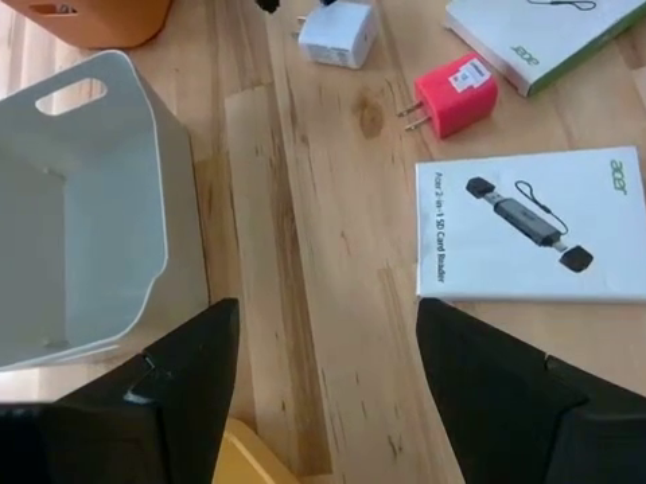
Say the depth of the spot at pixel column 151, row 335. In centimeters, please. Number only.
24.8
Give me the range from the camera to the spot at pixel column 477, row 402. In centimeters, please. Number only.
7.9
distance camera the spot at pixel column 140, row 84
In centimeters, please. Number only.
28.1
